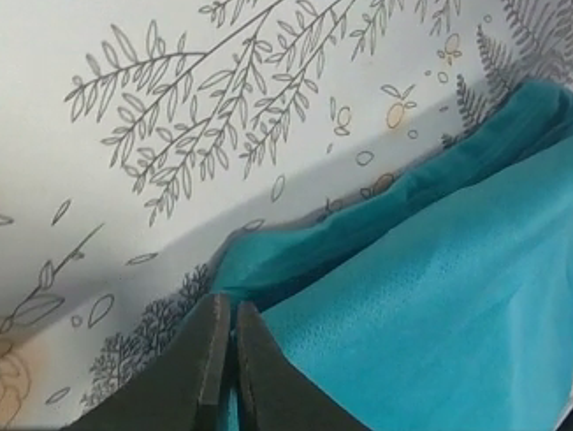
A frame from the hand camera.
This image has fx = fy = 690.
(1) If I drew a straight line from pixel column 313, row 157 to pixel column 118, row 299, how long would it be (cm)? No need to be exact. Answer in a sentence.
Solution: It's about 7 centimetres.
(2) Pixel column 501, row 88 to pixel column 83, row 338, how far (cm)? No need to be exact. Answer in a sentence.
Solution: I'd say 19 centimetres.
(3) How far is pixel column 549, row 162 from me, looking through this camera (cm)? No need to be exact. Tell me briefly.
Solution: About 24 centimetres.
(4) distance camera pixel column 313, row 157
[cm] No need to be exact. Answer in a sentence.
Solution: It's 20 centimetres away.
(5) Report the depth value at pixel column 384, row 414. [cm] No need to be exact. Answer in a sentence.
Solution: I'd estimate 22 centimetres.
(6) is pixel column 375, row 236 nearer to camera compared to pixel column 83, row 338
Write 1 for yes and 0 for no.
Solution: 0
